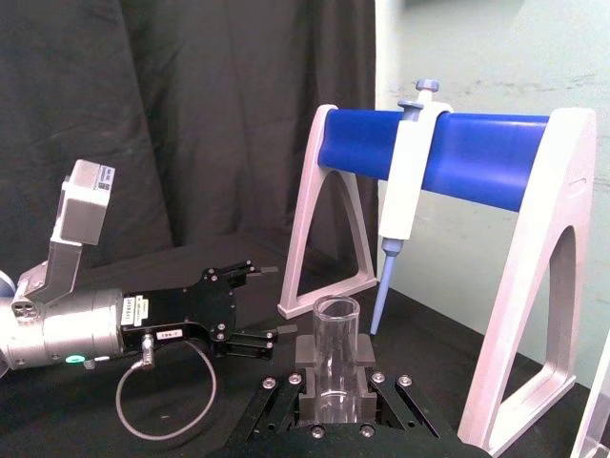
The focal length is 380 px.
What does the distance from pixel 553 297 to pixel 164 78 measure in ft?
2.205

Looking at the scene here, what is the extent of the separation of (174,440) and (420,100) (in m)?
0.374

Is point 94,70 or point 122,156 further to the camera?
point 122,156

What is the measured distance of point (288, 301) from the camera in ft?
1.719

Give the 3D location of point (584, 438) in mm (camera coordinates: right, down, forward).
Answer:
(209, 156, 278)

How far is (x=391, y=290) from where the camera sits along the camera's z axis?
58.9 centimetres

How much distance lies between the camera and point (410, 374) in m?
0.422

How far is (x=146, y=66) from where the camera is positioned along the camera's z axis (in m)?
0.647

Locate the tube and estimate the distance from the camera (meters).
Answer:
[336,358], 0.141 meters

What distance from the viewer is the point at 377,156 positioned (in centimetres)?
39.1

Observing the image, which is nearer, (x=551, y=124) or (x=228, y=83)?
(x=551, y=124)

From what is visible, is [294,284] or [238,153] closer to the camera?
[294,284]

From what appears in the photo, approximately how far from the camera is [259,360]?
0.445m

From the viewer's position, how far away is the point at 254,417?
0.395 ft

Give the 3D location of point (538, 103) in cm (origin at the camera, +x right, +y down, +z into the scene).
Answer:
(38.5, -20.8, 61.3)

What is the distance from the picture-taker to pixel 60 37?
55.8 centimetres

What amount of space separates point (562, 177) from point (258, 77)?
0.631 m

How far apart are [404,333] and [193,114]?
21.46 inches
